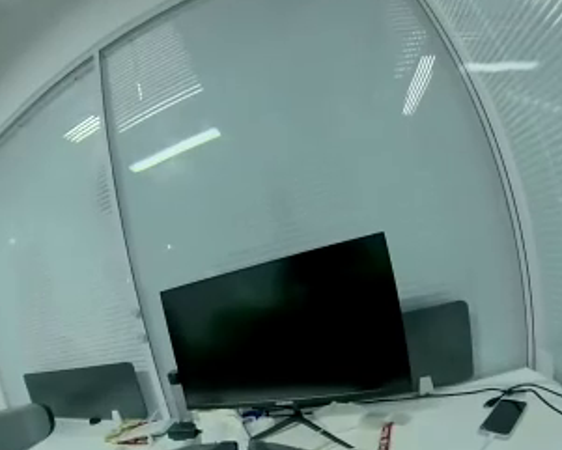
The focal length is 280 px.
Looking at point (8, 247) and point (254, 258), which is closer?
point (254, 258)

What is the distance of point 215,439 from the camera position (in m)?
0.56

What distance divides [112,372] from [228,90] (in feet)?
3.63

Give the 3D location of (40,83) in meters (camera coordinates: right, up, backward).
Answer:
(-1.187, 0.826, -1.154)

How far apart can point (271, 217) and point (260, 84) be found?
17.71 inches

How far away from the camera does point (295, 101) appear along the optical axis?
90.5cm

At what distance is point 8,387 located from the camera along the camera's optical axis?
3.206ft

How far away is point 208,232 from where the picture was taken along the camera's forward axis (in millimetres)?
893

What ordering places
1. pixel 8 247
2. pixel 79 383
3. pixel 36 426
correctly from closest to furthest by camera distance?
pixel 36 426 → pixel 79 383 → pixel 8 247

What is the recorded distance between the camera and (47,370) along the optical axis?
0.93m

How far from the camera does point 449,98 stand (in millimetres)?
829

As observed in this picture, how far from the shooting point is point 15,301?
102.6cm

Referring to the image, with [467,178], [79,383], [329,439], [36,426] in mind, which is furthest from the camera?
[79,383]

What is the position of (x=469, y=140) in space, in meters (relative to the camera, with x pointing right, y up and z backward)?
(0.560, 0.273, -0.800)

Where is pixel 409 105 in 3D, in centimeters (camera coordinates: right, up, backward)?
(38.8, 37.3, -84.5)

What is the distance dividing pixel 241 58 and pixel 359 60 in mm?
386

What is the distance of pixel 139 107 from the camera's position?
1.02 m

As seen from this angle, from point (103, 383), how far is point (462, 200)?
1400 mm

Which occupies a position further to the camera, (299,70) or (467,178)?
(299,70)

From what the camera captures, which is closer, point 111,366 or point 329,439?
point 329,439

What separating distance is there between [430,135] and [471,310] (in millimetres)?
520

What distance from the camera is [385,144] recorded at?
33.07 inches

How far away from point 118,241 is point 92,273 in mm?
190
